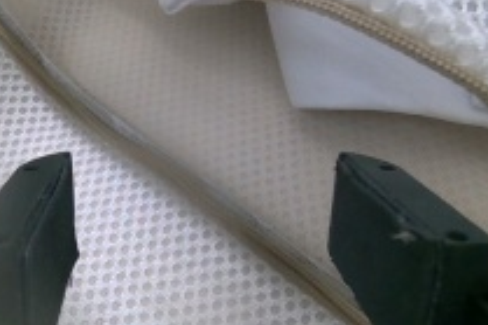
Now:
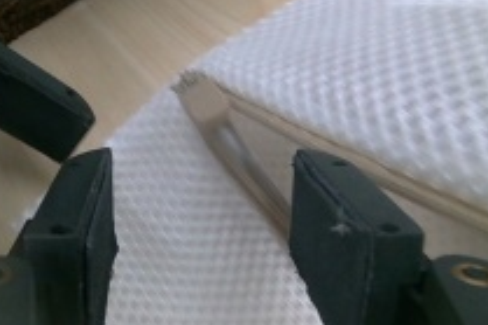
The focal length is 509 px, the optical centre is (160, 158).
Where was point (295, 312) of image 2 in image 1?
[43, 137]
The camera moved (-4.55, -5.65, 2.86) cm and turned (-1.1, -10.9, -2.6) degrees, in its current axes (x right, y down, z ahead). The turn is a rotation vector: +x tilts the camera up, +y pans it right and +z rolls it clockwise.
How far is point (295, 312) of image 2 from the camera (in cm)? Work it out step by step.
Match in image 1: (43, 137)
Lens distortion: small
Corrected for the turn = (43, 137) rotated by (1.1, 10.9, 2.6) degrees = (143, 125)
Shift in y = 125 − 312 = -187 px
Pixels from centre = 125 − 158 = -33 px
Depth = (focal length × move down − pixels from centre × move ahead) / shift = (509 × (-5.65) − (-33) × 2.86) / (-187) = (-2875.85 − (-94.38)) / (-187) = -2781.47 / (-187) = 14.9 cm
